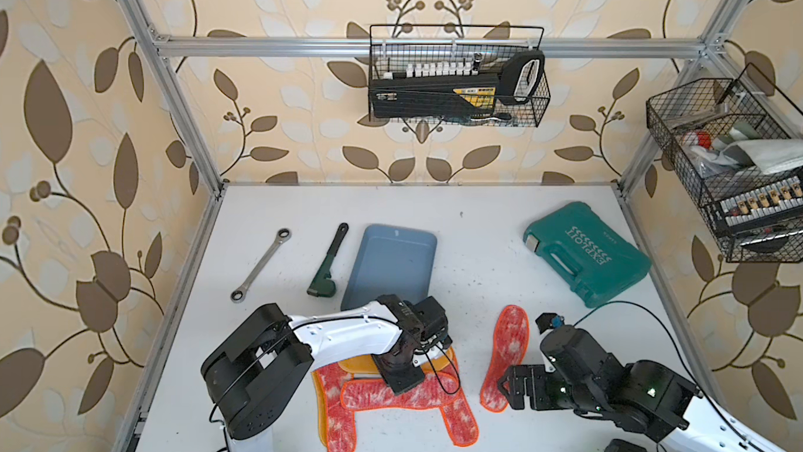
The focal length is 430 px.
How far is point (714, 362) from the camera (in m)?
0.943
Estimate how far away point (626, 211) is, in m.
1.210
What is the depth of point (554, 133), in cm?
112.4
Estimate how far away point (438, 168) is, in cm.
122.2
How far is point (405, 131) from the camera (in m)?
1.121
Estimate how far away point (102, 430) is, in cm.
82.2
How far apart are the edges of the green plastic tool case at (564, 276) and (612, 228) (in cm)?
17.6
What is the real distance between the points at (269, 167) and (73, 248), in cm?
56.3
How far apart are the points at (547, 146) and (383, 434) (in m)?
0.820
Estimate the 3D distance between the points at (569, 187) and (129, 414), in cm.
121.5
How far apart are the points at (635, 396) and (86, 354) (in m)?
0.880
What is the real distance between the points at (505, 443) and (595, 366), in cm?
33.4
